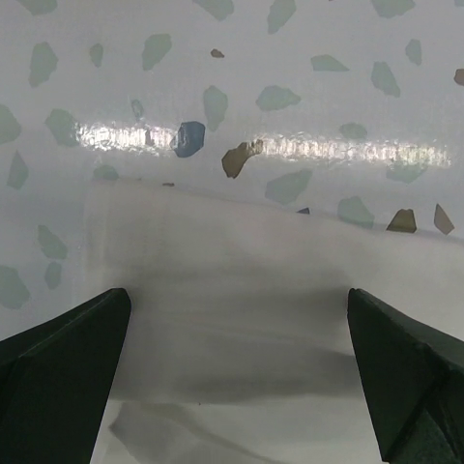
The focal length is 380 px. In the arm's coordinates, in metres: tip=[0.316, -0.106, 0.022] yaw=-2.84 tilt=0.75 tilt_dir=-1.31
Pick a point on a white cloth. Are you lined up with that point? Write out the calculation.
White cloth: pixel (237, 360)
Where the gripper would land if lowered straight down: (236, 290)
Gap right in the picture ≈ 0.001 m
Gap up in the picture ≈ -0.031 m
Picture right, in the arm's axes = (cos(yaw), sin(yaw)) = (cos(-2.84), sin(-2.84)) = (-0.955, -0.297)
Picture up, in the arm's axes = (-sin(yaw), cos(yaw)) = (0.297, -0.955)
Move = gap right × picture right + gap up × picture up = 0.001 × (-0.955, -0.297) + (-0.031) × (0.297, -0.955) = (-0.010, 0.029) m
Goal = tip + move = (0.316, -0.106) + (-0.010, 0.029) = (0.306, -0.077) m
Length of the move = √((-0.010)² + 0.029²) = 0.031 m
Lined up (within 0.02 m)? 0.031 ≥ 0.02, so no
